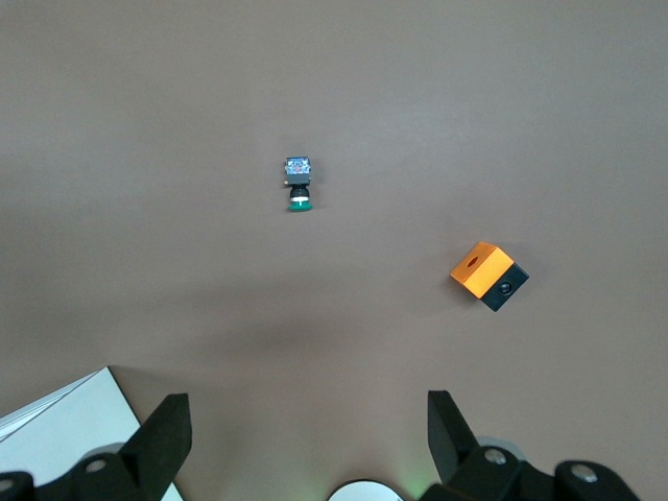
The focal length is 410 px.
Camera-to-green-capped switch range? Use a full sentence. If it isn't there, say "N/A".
Judging by eye, the green-capped switch is 605 mm from the camera.
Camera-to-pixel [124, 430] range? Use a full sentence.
From the viewpoint of this photo, pixel [124, 430] is 639 mm away.
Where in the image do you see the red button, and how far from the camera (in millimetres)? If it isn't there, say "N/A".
N/A
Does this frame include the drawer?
No
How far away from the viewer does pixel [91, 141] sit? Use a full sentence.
From where the picture was taken, pixel [91, 141] is about 624 mm away.
